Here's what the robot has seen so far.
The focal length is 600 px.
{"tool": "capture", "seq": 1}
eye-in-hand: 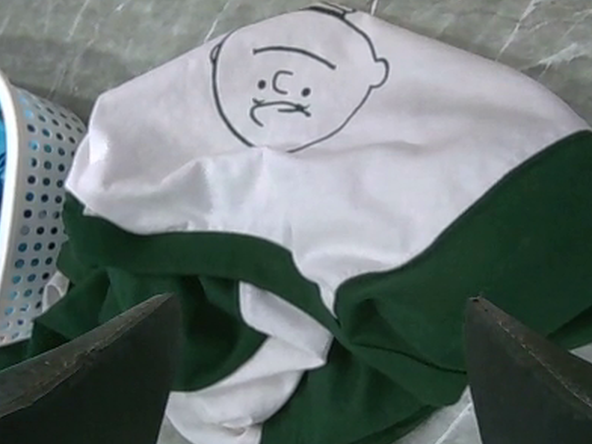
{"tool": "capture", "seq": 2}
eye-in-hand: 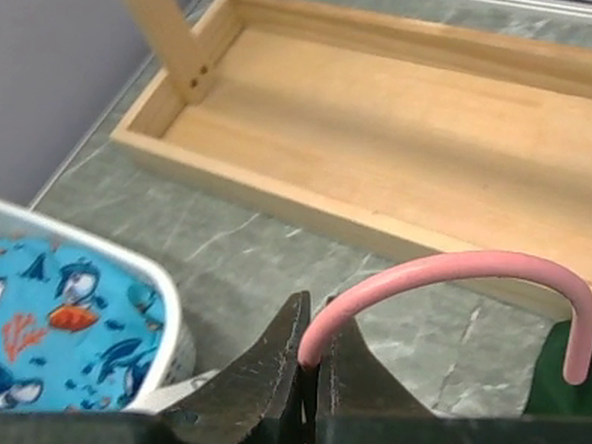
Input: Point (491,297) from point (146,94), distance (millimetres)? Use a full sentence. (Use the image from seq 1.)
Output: Point (491,297) and point (146,94) are 219 mm apart.
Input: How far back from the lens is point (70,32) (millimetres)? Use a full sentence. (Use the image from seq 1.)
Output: The z-distance from the camera to point (70,32) is 509 mm.
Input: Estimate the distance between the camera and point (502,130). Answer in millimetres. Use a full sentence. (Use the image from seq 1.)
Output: Relative to the camera, point (502,130) sits at a depth of 250 mm.
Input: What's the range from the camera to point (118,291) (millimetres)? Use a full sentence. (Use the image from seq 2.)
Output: The image puts point (118,291) at a depth of 505 mm.
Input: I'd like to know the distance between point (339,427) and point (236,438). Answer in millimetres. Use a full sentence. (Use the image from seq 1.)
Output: distance from point (339,427) to point (236,438) is roughly 76 mm
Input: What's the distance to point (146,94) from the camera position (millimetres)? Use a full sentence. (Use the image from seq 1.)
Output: Seen from the camera, point (146,94) lies at a depth of 340 mm.
